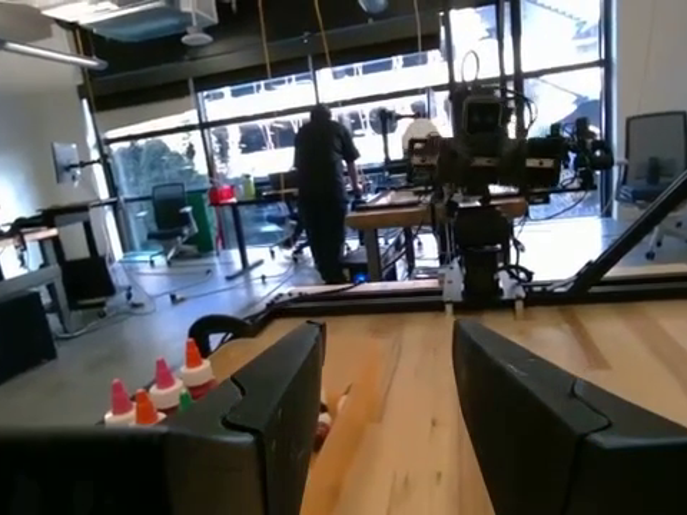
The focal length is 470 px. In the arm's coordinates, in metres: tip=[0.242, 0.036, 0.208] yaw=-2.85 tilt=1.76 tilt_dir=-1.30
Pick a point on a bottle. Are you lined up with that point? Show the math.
Bottle: pixel (196, 374)
Spot straight below the gripper: below the picture
Offset right in the picture ~ -0.160 m
Offset up in the picture ~ 0.286 m
Picture right, in the arm's axes = (cos(yaw), sin(yaw)) = (cos(-2.85), sin(-2.85)) = (-0.958, -0.287)
Picture up, in the arm's axes = (-sin(yaw), cos(yaw)) = (0.287, -0.958)
Move = offset right * picture right + offset up * picture up = -0.160 * (-0.958, -0.287) + 0.286 * (0.287, -0.958) = (0.235, -0.228) m
New position = tip + move = (0.242, 0.036) + (0.235, -0.228) = (0.477, -0.192) m
Length of the move = sqrt(0.235**2 + (-0.228)**2) = 0.327 m
Lined up (within 0.02 m)? 0.327 >= 0.02, so no
